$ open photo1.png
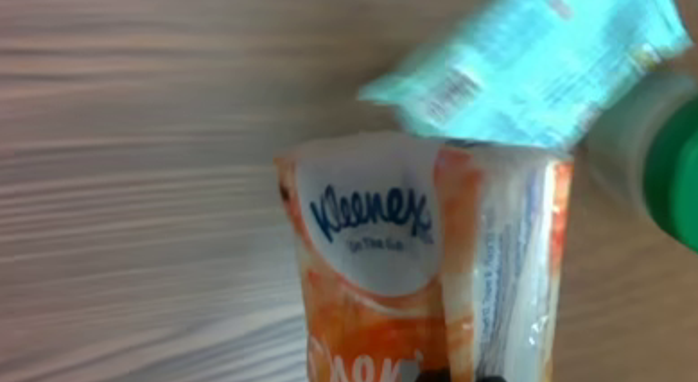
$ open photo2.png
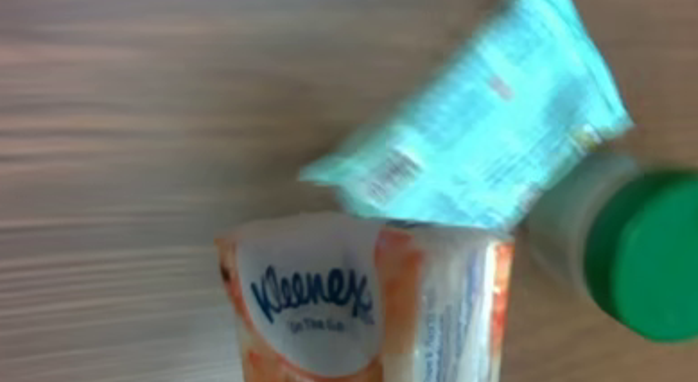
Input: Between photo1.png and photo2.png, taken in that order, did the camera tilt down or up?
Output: Up.
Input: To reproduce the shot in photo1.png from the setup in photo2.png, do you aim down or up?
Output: Down.
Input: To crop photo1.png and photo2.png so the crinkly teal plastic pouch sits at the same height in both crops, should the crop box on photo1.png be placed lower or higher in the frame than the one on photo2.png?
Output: Higher.
